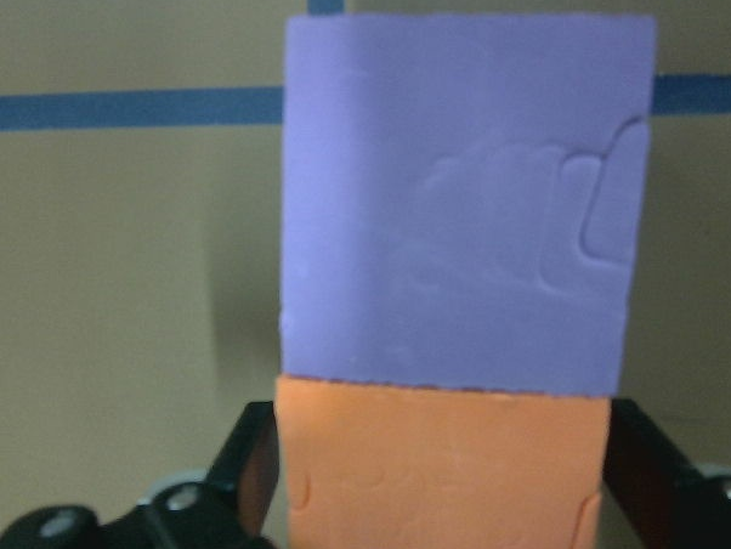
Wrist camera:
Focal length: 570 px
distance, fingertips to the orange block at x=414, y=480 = 62 millimeters
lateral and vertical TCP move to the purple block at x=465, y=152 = right: 0 millimeters, then up: 72 millimeters
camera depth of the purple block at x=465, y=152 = 88 millimeters
